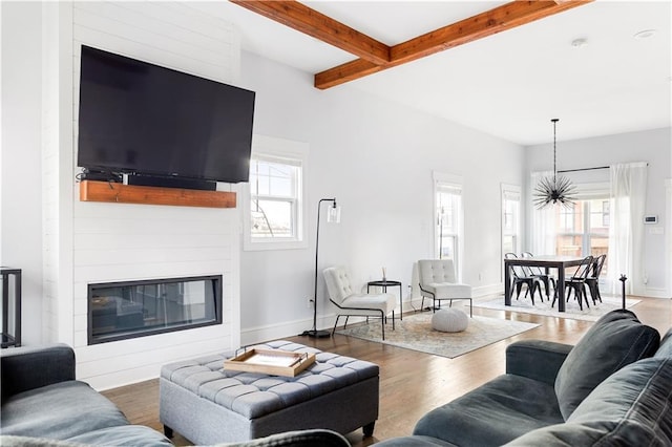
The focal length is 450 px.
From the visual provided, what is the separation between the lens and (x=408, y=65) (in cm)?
513

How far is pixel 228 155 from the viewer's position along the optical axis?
397cm

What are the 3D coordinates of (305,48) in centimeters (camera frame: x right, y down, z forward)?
(-33, -185, 471)

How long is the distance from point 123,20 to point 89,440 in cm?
318

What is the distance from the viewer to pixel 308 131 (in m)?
5.35

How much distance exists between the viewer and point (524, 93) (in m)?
6.16

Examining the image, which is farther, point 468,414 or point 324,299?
point 324,299

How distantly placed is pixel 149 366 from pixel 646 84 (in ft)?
21.7

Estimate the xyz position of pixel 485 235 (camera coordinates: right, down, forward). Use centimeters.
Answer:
(285, 23, 849)

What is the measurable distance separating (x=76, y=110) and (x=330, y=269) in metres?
3.03

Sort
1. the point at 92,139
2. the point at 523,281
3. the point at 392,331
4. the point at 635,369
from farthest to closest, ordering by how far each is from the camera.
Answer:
the point at 523,281 > the point at 392,331 > the point at 92,139 > the point at 635,369

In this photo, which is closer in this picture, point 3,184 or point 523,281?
point 3,184

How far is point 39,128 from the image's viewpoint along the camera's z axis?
11.4ft

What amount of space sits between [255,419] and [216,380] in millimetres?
426

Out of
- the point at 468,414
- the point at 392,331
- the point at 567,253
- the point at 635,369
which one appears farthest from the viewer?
the point at 567,253

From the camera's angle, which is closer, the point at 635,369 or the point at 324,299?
the point at 635,369

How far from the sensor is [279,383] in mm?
2305

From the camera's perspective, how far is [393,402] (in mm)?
3176

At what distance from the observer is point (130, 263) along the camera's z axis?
3.55m

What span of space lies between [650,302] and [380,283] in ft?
16.7

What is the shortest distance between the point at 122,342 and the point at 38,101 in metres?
1.98

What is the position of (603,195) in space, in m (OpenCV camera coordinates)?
(5.24, -0.55, 8.74)

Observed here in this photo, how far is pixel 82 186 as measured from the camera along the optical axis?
10.8ft
